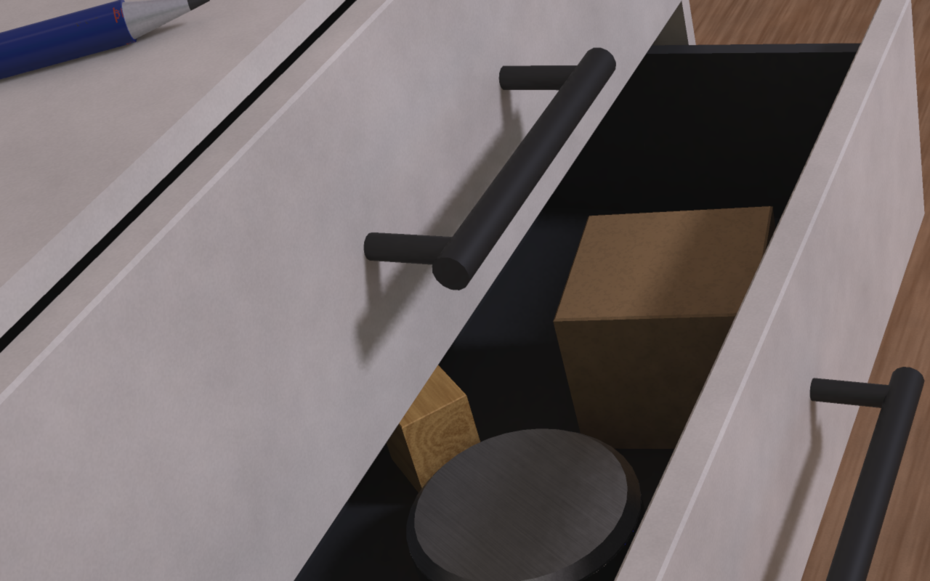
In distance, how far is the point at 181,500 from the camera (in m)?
0.34

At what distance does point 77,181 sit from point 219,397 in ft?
0.20

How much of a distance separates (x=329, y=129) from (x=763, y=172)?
13.23 inches

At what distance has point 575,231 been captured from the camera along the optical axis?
0.71 metres

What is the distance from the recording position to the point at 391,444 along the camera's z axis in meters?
0.59

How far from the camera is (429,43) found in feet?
1.41

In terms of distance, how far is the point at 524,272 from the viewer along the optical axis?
0.70 meters

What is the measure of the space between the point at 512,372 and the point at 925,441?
0.23 m

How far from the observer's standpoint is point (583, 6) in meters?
0.53

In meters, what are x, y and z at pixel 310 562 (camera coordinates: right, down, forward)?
(-0.060, 0.106, 0.566)

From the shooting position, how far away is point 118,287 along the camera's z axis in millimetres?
316

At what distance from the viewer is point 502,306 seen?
0.68 metres

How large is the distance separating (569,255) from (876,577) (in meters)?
0.20

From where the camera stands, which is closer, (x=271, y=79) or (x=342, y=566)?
(x=342, y=566)

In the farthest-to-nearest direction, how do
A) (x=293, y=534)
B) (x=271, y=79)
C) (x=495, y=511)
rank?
(x=271, y=79) → (x=495, y=511) → (x=293, y=534)

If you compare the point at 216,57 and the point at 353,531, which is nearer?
the point at 216,57

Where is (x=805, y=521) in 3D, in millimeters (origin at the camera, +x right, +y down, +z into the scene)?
(118, 80, 503)
